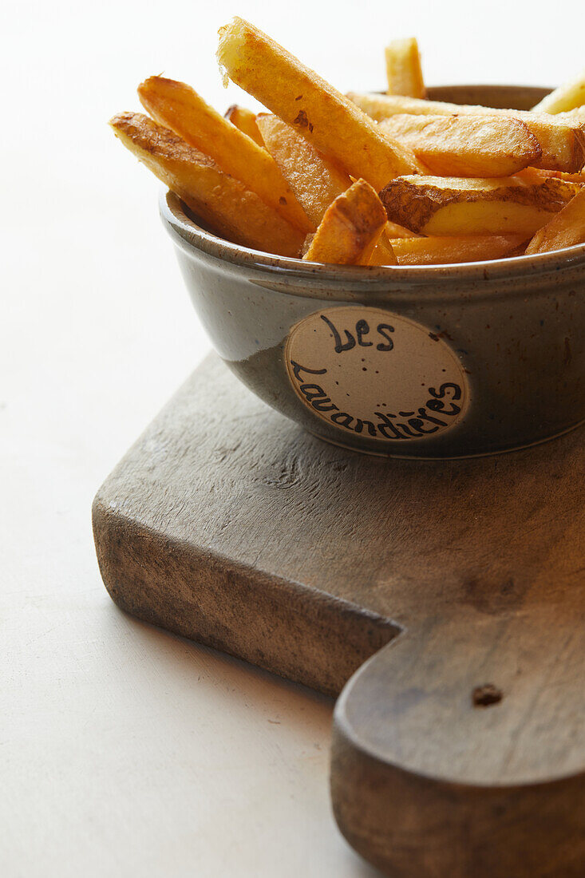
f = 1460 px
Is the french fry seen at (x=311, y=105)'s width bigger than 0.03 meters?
no
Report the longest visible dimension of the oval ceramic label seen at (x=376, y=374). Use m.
approximately 0.050 meters
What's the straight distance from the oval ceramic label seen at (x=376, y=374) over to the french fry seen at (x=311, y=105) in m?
approximately 0.072 meters
